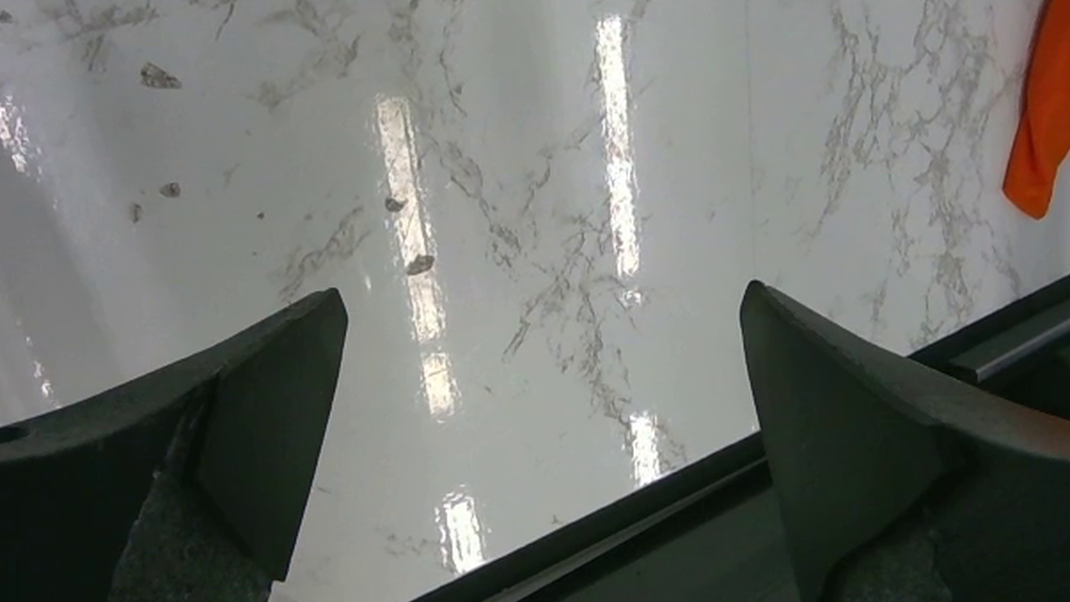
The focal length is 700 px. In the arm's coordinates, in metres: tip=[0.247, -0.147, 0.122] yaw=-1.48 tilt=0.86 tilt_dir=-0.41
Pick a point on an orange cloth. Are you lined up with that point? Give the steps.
Orange cloth: pixel (1063, 105)
Spot straight below the gripper: (388, 231)
Error right in the picture ≈ 0.426 m
Error up in the picture ≈ 0.046 m
Picture right, in the arm's axes = (cos(yaw), sin(yaw)) = (cos(-1.48), sin(-1.48)) = (0.091, -0.996)
Picture up, in the arm's axes = (-sin(yaw), cos(yaw)) = (0.996, 0.091)
Move = error right × picture right + error up × picture up = 0.426 × (0.091, -0.996) + 0.046 × (0.996, 0.091) = (0.085, -0.420) m
New position = tip + move = (0.247, -0.147) + (0.085, -0.420) = (0.332, -0.567) m
Distance to move = √(0.085² + (-0.420)²) = 0.429 m
Lined up (within 0.02 m)? 0.429 ≥ 0.02, so no
